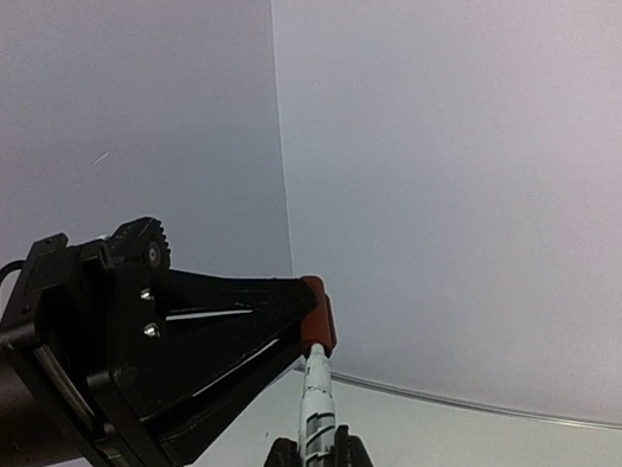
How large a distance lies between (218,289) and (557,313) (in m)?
0.578

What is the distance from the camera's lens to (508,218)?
22.43 inches

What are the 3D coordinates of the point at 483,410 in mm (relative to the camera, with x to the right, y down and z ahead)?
(301, 306, 621)

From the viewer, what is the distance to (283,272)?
32.62 inches

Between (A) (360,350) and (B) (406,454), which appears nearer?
(B) (406,454)

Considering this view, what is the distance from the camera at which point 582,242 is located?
0.508m

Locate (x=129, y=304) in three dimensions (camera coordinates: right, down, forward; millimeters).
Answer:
(-66, 25, 137)

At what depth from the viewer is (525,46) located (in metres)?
0.500

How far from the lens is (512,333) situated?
59.2 centimetres

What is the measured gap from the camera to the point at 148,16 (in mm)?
516

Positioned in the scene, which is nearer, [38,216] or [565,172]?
[38,216]

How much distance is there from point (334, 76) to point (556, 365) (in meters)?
0.621

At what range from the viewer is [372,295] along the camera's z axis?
739 millimetres

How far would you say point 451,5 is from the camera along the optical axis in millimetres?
547

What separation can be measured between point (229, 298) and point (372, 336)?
640 millimetres

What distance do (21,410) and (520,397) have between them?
0.705 meters

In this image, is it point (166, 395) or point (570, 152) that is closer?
point (166, 395)
